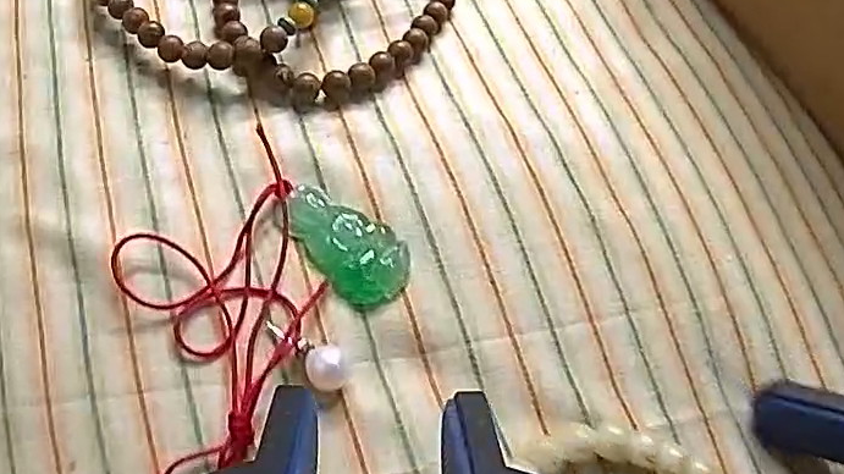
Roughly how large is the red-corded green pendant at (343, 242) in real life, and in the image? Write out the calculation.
Real span ≈ 3.1 cm
Edges: (293, 192), (397, 296)
Apparent span = √((397 − 293)² + (296 − 192)²) = 147 px
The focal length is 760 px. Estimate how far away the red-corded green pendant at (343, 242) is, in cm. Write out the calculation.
Distance = focal length × real span ÷ apparent span = 760 × 3.1 ÷ 147 = 16.0 cm
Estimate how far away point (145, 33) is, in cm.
17.0
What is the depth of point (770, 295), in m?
0.165
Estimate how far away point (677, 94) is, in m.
0.192
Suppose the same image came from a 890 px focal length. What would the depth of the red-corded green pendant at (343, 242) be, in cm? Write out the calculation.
Distance = focal length × real span ÷ apparent span = 890 × 3.1 ÷ 147 = 18.8 cm
